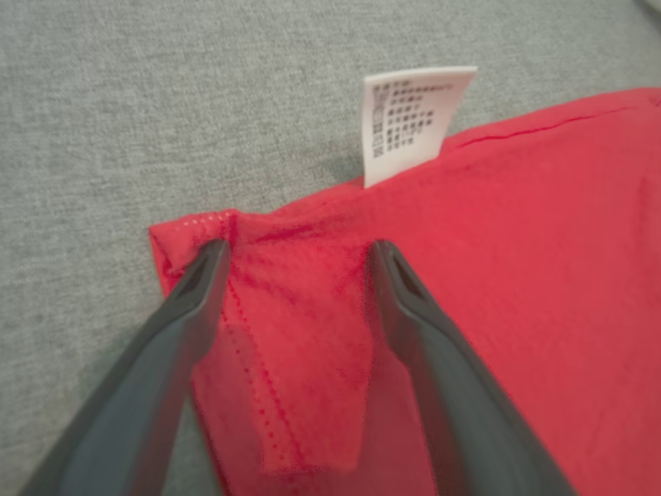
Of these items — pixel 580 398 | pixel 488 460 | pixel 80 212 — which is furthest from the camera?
pixel 580 398

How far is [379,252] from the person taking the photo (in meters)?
0.098

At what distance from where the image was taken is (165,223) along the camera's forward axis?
85 mm

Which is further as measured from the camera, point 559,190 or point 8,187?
point 559,190

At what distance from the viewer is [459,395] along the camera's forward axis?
6.7cm

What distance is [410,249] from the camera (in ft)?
0.361

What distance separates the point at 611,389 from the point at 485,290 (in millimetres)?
52

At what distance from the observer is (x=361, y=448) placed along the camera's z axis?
9.2 centimetres

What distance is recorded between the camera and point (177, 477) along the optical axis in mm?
77

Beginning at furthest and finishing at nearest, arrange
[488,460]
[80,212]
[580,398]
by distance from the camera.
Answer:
1. [580,398]
2. [80,212]
3. [488,460]

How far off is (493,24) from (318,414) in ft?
0.510

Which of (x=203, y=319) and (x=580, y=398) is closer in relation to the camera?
(x=203, y=319)

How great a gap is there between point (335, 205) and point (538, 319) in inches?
2.88

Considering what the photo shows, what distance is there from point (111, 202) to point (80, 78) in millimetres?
38

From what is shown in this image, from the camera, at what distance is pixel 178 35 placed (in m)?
0.099

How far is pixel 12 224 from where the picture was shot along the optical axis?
74 mm

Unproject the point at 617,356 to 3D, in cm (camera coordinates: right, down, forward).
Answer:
(9.2, 3.5, 12.5)

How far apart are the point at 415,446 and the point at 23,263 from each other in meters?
0.105

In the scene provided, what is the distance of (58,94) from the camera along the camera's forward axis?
84mm

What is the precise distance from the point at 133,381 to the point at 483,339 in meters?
0.094

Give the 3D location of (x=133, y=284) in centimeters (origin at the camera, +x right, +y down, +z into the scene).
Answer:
(-4.6, 0.9, 7.9)

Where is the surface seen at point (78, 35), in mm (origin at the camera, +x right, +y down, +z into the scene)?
(-71, -60, 90)

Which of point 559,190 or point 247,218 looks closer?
point 247,218
